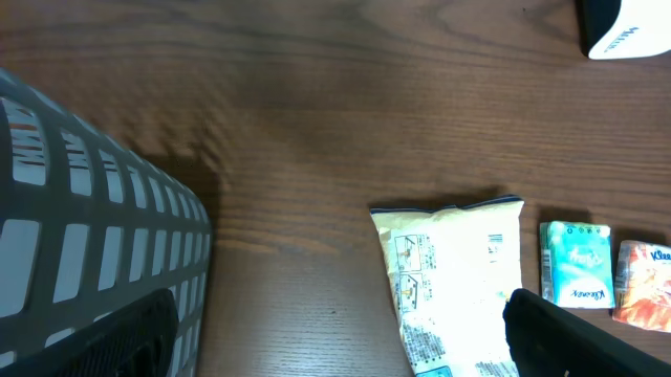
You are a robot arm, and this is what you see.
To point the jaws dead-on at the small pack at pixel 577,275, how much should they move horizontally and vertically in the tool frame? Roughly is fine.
It's 207 mm to the right and 123 mm down.
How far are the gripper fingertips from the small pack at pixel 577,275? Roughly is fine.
About 288 mm straight-line.
